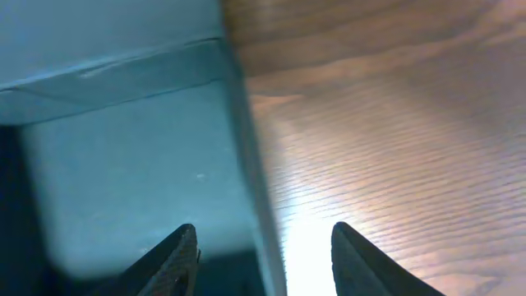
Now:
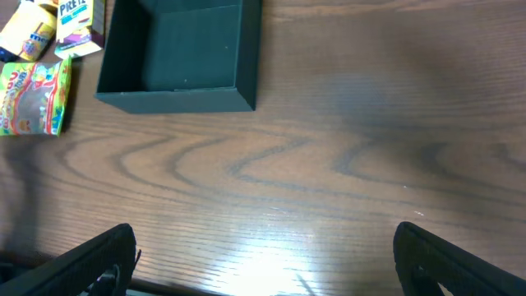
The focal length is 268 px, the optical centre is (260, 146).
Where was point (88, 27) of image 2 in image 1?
out of view
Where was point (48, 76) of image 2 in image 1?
out of view
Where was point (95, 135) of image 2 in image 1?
out of view
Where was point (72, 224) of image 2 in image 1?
out of view
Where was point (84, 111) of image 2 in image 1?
out of view
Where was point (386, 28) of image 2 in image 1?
[468, 83]
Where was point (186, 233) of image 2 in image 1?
out of view
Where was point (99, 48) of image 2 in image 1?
out of view
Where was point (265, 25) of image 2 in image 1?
[254, 117]
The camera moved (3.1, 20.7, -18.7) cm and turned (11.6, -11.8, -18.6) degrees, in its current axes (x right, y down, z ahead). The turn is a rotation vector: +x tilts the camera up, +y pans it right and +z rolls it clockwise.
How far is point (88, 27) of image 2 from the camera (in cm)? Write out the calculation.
In image 1: out of view, so can't triangulate
Depth by eye ≈ 44.0 cm
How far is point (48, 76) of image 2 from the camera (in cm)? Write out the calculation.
In image 1: out of view, so can't triangulate
Depth by eye ≈ 45.5 cm
